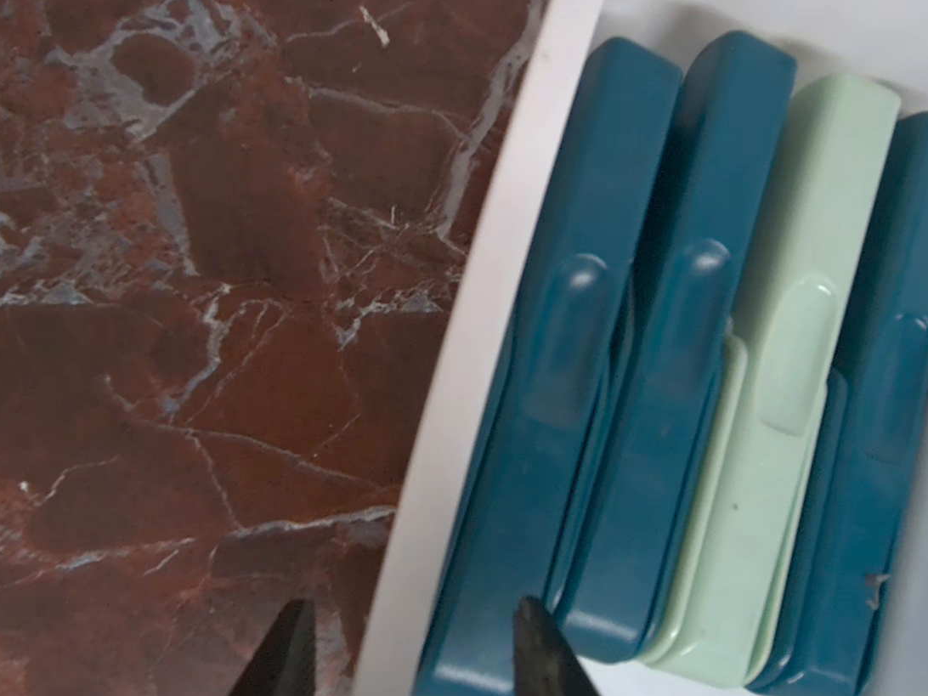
1. Say whether the end teal plier at (555, 421) is left of the gripper.
no
2. Relative to the claw's center line in the wrist camera, how far up or down is the end teal plier at (555, 421)?
up 15 millimeters
3. What distance is the end teal plier at (555, 421) from the camera at?
118 millimeters
